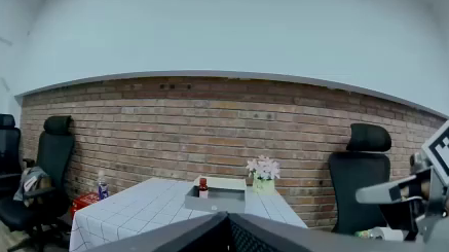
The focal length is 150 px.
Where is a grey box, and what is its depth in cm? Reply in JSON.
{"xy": [230, 201], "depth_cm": 55.8}
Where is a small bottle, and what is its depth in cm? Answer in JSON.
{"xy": [202, 180], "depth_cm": 64.9}
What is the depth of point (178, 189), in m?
0.80
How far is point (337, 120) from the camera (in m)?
0.92
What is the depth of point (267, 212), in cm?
58.8
